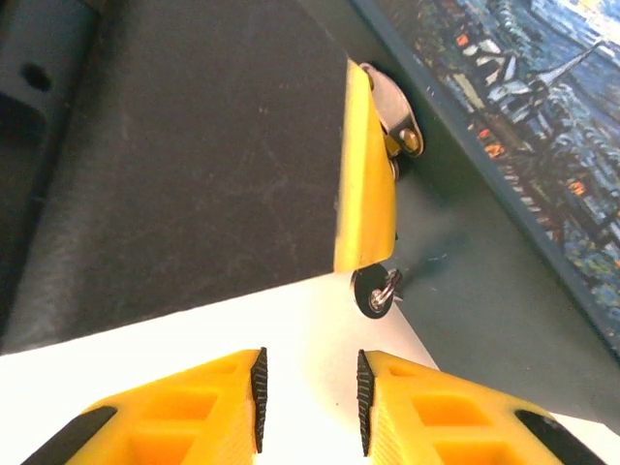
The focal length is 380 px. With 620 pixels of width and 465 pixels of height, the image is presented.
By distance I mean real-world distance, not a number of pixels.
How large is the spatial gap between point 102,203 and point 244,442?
0.055m

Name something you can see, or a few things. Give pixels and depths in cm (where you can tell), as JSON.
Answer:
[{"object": "key", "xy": [372, 292]}, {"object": "white counter", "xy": [164, 334], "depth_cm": 14.7}]

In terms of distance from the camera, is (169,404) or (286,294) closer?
(169,404)

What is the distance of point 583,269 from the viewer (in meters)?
0.065

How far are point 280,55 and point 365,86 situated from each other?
0.054 feet

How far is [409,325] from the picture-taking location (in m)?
0.153

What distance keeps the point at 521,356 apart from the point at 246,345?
96 millimetres

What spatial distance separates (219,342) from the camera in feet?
0.484

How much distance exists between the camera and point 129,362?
0.473ft

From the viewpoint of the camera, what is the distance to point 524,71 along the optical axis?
0.242 ft

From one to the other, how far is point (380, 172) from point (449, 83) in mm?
22

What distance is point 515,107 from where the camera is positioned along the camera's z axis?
71mm

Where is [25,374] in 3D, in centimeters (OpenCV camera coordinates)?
(-10.6, 5.4, 14.1)

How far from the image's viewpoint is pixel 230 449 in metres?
0.060

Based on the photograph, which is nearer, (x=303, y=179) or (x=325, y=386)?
(x=303, y=179)

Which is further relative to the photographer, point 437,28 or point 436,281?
point 436,281

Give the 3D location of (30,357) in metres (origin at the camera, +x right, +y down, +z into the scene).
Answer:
(-0.105, 0.048, 0.143)

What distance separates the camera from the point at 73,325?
0.107ft
